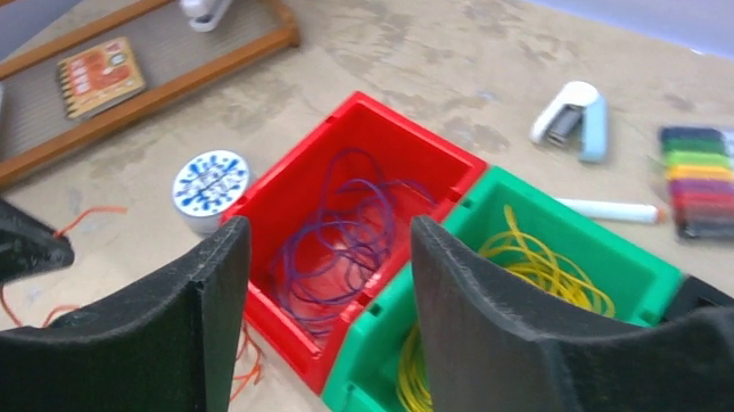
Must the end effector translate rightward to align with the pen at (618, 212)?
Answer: Yep
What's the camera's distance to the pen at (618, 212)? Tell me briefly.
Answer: Around 0.364 m.
